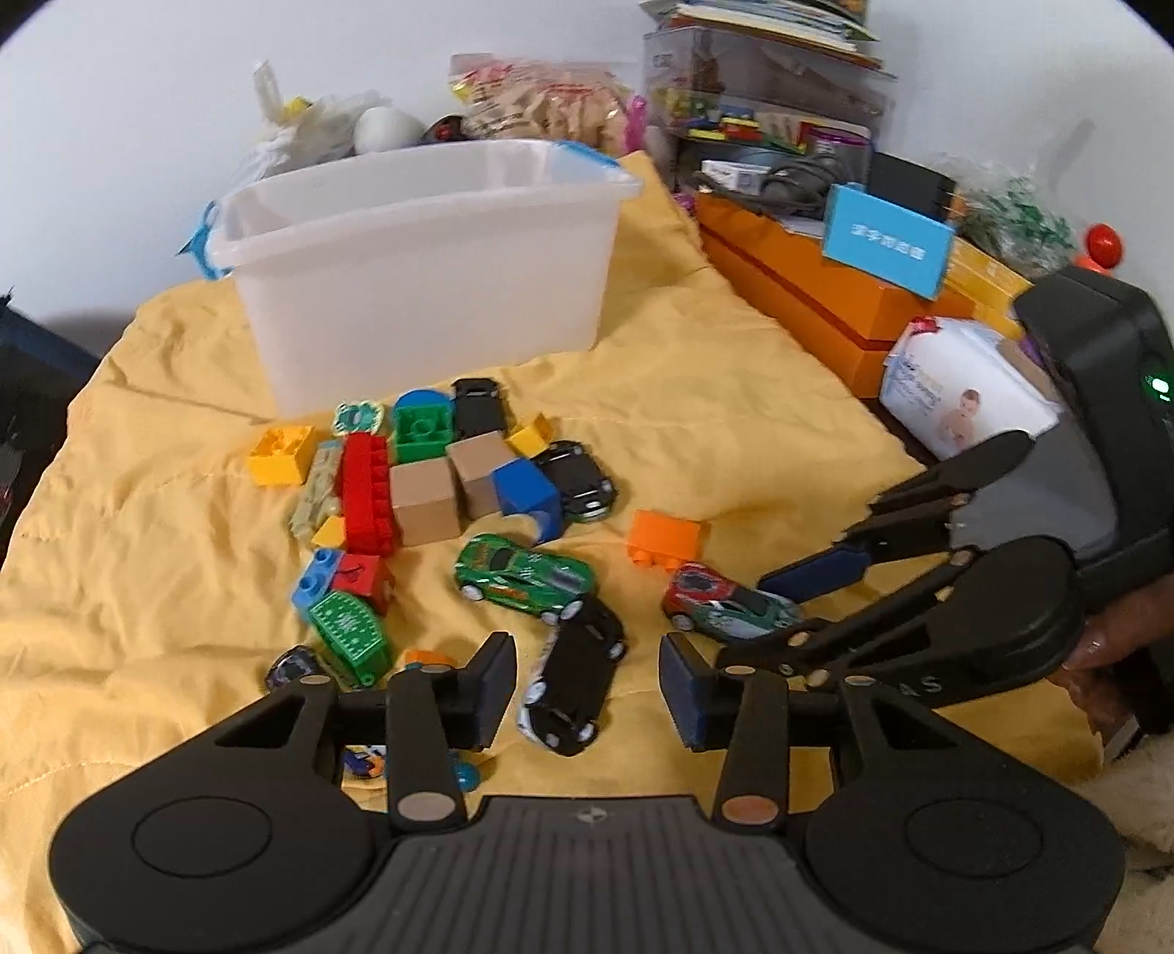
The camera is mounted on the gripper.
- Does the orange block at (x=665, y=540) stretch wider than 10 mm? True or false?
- True
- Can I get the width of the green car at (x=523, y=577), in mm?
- 27 mm
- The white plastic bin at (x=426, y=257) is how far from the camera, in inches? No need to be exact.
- 11 in
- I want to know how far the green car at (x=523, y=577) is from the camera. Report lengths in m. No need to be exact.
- 0.23 m
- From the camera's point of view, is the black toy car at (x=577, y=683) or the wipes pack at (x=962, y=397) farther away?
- The wipes pack
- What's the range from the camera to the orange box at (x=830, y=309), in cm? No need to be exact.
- 39 cm
